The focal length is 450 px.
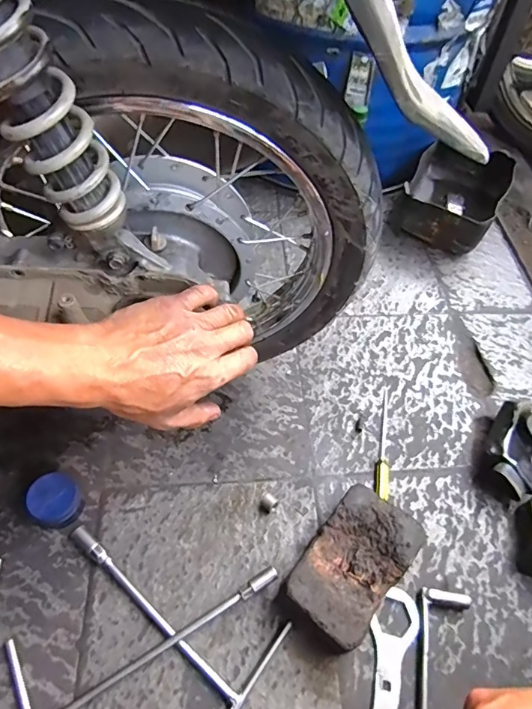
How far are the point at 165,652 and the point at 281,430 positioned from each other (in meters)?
0.319

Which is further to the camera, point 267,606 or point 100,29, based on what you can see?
point 267,606

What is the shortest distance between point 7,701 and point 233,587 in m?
0.267

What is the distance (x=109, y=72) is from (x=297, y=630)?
0.596m

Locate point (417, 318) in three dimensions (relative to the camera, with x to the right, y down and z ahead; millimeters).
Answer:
(280, -66, 829)

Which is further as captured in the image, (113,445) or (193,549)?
(113,445)

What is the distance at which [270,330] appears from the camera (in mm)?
627

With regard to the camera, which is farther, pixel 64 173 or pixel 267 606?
pixel 267 606

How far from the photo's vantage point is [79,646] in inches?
20.69

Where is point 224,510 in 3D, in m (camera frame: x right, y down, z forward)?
(-0.057, 0.215, 0.621)

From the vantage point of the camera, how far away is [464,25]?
79.4 centimetres

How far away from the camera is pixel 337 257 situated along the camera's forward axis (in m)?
0.506

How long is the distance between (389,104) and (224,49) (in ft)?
2.063

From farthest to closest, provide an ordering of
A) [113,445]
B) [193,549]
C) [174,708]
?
[113,445]
[193,549]
[174,708]

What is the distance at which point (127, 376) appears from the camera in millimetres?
333

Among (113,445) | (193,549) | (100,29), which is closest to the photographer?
(100,29)

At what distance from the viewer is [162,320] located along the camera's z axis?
35.6 centimetres

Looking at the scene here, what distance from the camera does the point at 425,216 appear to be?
885 mm

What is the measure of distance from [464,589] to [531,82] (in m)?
1.259

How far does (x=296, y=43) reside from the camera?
803mm

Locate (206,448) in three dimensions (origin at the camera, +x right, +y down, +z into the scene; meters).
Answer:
(-0.089, 0.141, 0.671)

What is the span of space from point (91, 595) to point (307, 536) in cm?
28.2

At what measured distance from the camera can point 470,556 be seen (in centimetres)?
60.0
